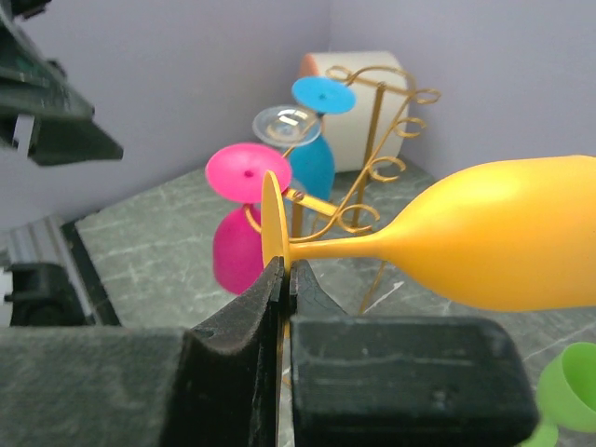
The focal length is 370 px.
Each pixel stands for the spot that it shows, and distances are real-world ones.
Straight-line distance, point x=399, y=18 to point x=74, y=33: 58.9 cm.
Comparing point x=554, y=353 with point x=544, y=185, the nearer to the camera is point x=544, y=185.
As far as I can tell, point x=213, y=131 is 86.2 cm from the camera.
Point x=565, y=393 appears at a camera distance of 38.4 cm.
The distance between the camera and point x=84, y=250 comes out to 69.3 cm.
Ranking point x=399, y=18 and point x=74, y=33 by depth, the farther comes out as point x=399, y=18.
